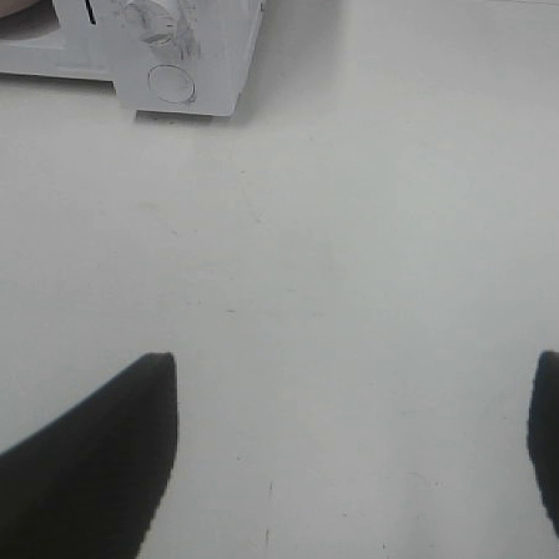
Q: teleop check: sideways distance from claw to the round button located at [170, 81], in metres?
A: left by 0.138
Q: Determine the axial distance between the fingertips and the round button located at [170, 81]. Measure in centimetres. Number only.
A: 40.4
